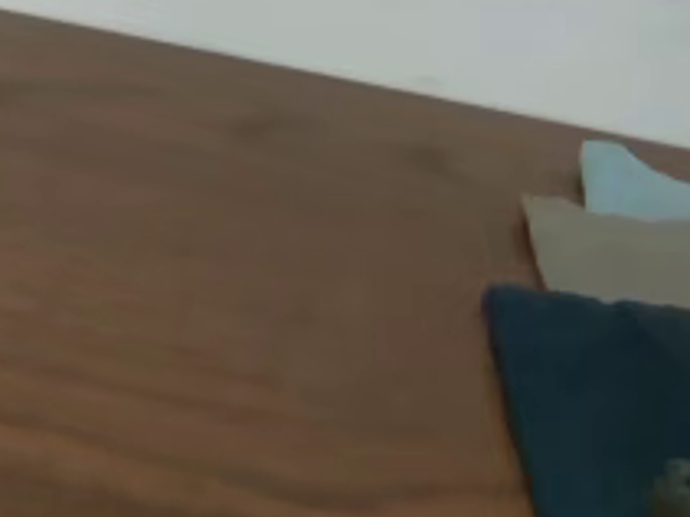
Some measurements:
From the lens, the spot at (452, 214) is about 20 inches away.
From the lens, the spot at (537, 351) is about 17 inches away.
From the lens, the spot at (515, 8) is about 24 inches away.
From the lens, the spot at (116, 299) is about 16 inches away.
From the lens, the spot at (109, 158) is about 19 inches away.
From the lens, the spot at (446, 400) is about 16 inches away.
